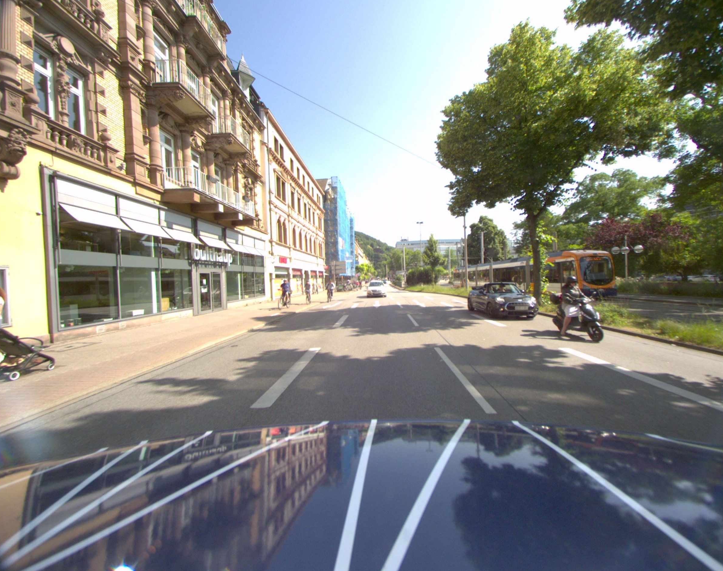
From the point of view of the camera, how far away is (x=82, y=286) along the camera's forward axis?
17.1m

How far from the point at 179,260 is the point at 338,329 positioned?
29.4ft

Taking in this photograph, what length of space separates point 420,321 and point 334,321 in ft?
11.8

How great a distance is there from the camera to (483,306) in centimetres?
1127

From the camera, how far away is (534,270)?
1271 cm

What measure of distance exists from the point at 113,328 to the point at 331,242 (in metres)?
41.5

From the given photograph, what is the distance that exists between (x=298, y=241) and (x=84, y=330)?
2324 cm

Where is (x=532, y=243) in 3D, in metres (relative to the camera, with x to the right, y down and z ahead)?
(8.08, -1.99, 12.54)

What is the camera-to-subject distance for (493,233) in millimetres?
57629

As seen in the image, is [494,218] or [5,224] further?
[494,218]

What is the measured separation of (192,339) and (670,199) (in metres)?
29.5

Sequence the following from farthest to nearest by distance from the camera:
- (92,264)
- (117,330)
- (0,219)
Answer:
(117,330) > (92,264) > (0,219)

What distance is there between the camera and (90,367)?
6.22 metres

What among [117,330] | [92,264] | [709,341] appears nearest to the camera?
[709,341]

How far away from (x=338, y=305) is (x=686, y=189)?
2585 centimetres

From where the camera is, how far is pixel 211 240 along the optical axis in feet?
48.2

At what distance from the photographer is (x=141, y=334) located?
9782mm

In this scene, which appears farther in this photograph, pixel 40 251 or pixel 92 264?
pixel 92 264

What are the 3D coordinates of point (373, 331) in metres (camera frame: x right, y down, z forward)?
(0.44, 1.49, 9.08)

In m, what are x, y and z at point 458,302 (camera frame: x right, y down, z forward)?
(6.46, 1.12, 17.85)

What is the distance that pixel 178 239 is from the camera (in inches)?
471

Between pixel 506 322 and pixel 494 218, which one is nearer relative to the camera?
pixel 506 322

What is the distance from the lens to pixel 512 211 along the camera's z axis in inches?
469
